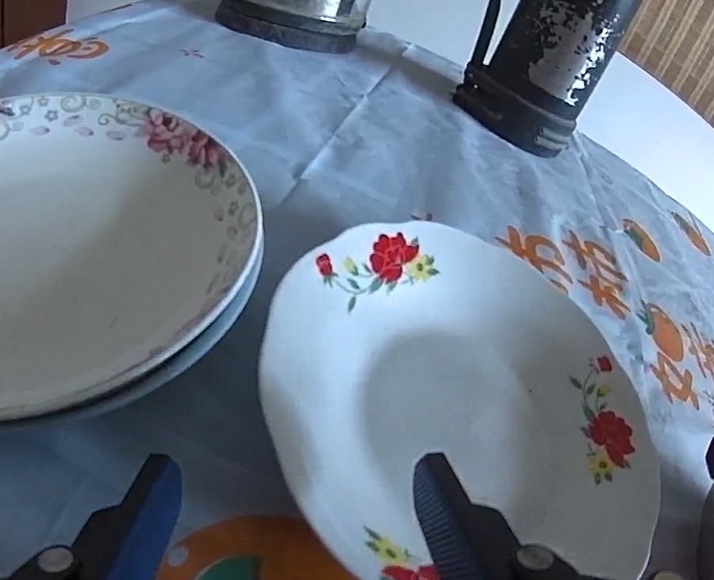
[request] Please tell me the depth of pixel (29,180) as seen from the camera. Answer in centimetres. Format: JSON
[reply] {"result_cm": 18.2}
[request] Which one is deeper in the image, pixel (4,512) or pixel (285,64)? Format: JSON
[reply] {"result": "pixel (285,64)"}
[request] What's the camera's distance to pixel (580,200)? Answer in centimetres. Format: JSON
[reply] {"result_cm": 42.8}
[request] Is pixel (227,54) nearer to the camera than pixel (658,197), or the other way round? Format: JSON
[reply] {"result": "pixel (227,54)"}
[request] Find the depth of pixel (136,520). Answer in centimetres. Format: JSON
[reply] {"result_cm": 8.0}
